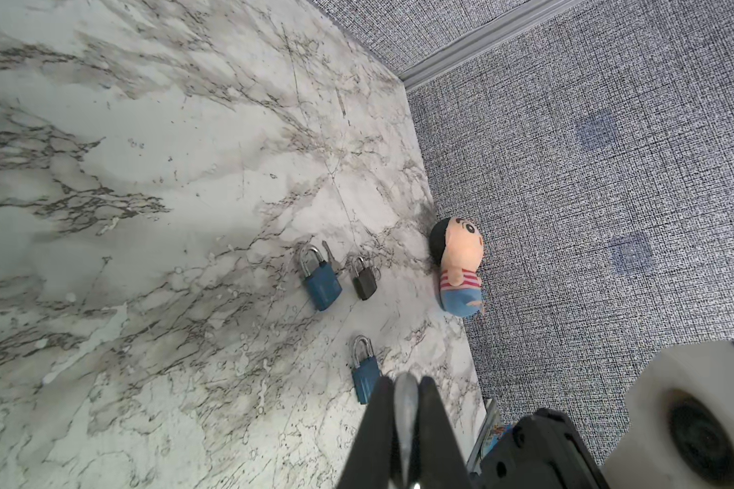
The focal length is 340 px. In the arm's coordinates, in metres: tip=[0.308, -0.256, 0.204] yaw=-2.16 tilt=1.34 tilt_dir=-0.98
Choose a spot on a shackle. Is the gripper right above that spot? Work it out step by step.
Shackle: pixel (406, 410)
Where the gripper would land: (72, 440)
Gap right in the picture ≈ -0.012 m, after correcting for the viewing angle (in raw pixels, the point is right of the landing spot)
Gap up in the picture ≈ -0.005 m, after correcting for the viewing angle (in raw pixels, the point is above the landing spot)
Picture right, in the arm's axes = (cos(yaw), sin(yaw)) = (cos(-2.16), sin(-2.16)) = (-0.556, -0.831)
Picture up, in the arm's axes = (-sin(yaw), cos(yaw)) = (0.831, -0.556)
Move = gap right × picture right + gap up × picture up = -0.012 × (-0.556, -0.831) + (-0.005) × (0.831, -0.556) = (0.003, 0.013) m
Target = tip + move = (0.308, -0.256) + (0.003, 0.013) = (0.311, -0.243) m
Length of the move = √(0.003² + 0.013²) = 0.013 m
Lined up (within 0.02 m)? 0.013 < 0.02, so yes
